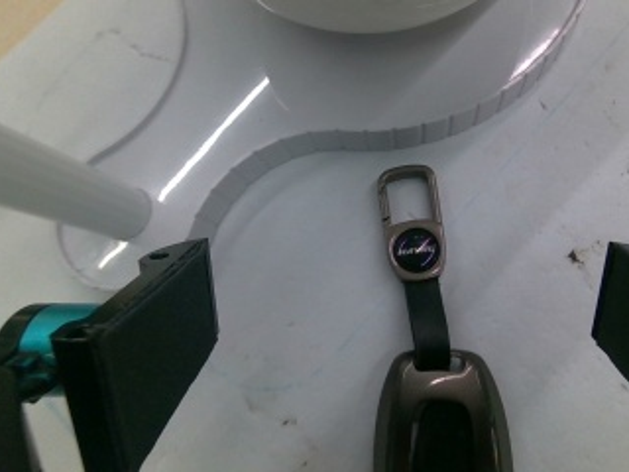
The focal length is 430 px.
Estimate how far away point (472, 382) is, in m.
0.13
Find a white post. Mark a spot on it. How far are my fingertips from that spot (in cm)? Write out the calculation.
Where the fingertips would meet: pixel (400, 260), depth ≈ 11.2 cm
White post: pixel (6, 172), depth ≈ 10.6 cm
Ahead = object depth - fingertip depth = 10.6 - 11.2 = -0.6 cm
Right of the fingertips ≈ -10.0 cm
Down from the fingertips ≈ -2.2 cm
Distance = √(ahead² + right² + down²) = √((-0.6)² + (-10.0)² + (-2.2)²) = 10.3 cm
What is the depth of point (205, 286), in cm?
9.2
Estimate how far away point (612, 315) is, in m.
0.09
